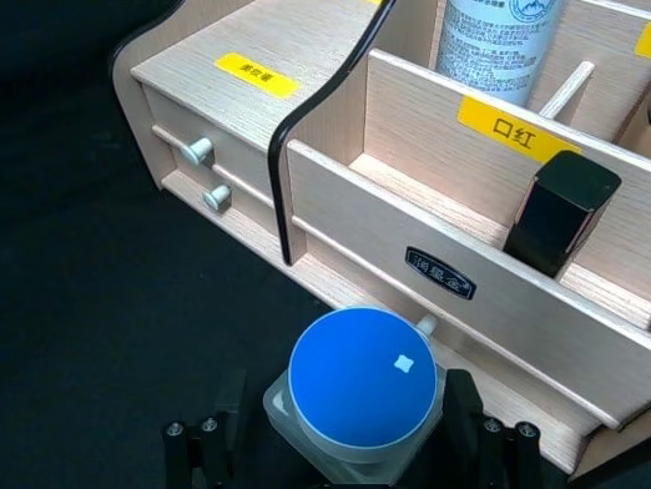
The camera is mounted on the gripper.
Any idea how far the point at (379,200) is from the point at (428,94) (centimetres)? The distance is about 5.9 cm.
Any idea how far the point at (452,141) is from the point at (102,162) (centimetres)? The distance is about 23.5 cm.
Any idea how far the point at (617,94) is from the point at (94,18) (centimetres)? The distance is about 44.6 cm.
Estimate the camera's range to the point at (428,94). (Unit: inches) It's about 8.2 in away.
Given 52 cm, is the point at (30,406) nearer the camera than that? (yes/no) yes
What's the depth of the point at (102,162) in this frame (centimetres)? Close to 32.8 cm.
